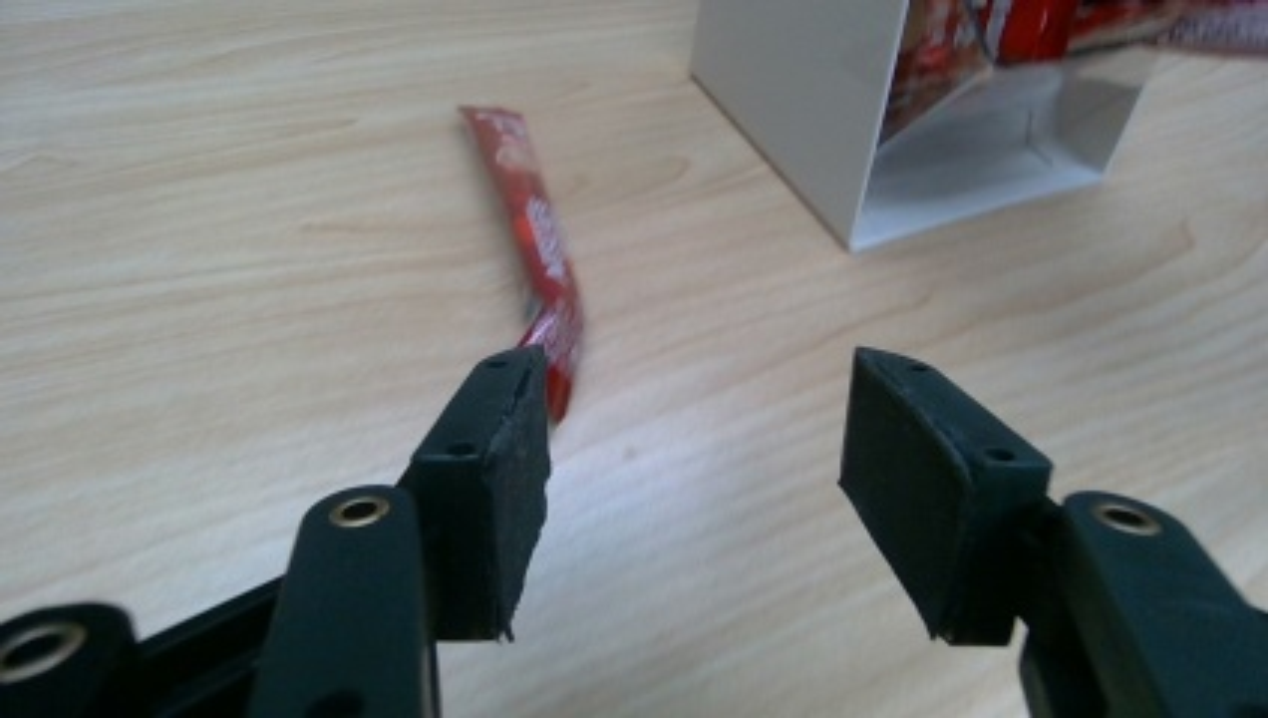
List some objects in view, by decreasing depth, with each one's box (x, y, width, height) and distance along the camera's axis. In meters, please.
red snack stick packet: [461, 108, 122, 314]; 0.234 m
white cardboard box: [691, 0, 460, 251]; 0.228 m

